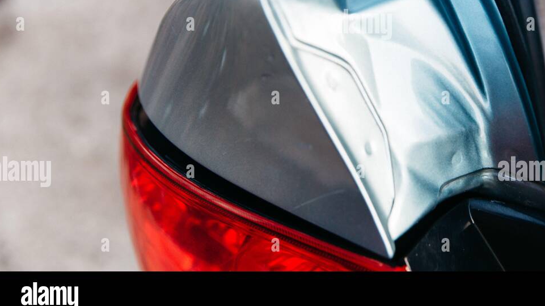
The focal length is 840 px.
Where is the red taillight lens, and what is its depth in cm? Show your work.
Location: (210, 224)
Opposite edges: (124, 186), (402, 268)
Size in the image = √((402 - 124)² + (268 - 186)²) = 290 px
True size ≈ 27.0 cm
Depth = focal length × true size / size in the image = 840 × 27.0 / 290 = 78.2 cm
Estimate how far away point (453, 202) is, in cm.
73.9
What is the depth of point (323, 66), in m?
0.70
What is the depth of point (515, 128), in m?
0.73
